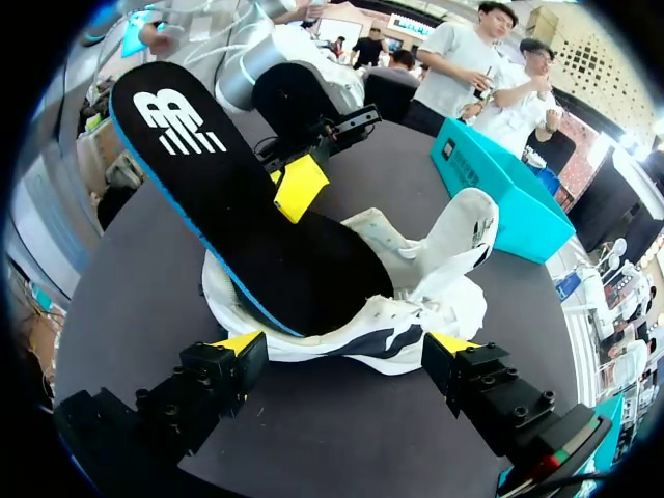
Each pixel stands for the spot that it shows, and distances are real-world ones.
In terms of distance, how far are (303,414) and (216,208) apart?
18.3 cm

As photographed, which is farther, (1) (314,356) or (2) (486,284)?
(2) (486,284)

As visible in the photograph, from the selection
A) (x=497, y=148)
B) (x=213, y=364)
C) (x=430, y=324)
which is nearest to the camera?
(x=213, y=364)

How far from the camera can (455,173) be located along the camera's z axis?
429 mm

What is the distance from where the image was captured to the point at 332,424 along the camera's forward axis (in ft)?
0.513

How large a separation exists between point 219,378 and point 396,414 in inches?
7.45

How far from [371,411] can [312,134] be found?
259 millimetres

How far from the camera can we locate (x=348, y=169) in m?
0.409

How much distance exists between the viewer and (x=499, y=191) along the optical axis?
11.38 inches

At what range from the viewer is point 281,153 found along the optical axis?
0.585 feet

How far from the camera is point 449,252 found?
144 millimetres

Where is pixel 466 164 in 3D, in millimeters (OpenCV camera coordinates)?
(257, -195, 389)

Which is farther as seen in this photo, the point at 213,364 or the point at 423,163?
the point at 423,163

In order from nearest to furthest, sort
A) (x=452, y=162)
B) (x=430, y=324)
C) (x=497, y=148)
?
(x=430, y=324)
(x=452, y=162)
(x=497, y=148)

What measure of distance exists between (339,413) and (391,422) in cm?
5.4

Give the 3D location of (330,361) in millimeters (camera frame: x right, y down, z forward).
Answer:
(-16, 104, 196)

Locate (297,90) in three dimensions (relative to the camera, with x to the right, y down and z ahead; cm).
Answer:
(-4.3, -14.5, 14.9)

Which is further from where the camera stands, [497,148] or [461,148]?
[497,148]

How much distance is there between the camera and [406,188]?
1.366ft

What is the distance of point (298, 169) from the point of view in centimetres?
12.6

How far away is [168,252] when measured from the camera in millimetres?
214

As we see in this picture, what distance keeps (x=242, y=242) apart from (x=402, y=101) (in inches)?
64.11

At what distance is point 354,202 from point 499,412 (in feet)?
1.107
